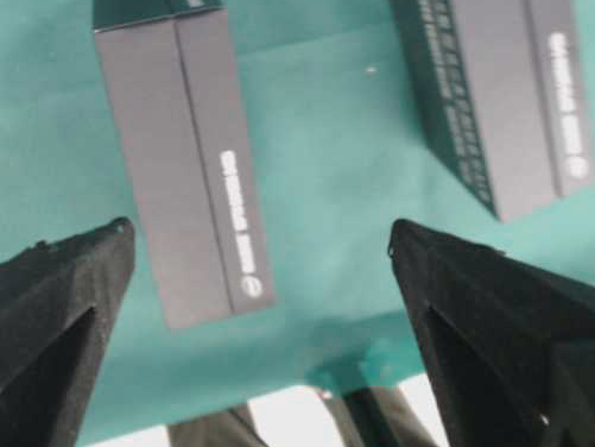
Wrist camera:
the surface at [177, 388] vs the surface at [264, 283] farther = The surface at [177, 388]
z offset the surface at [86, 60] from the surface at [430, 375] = 216 millimetres
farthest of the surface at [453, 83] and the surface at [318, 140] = The surface at [318, 140]
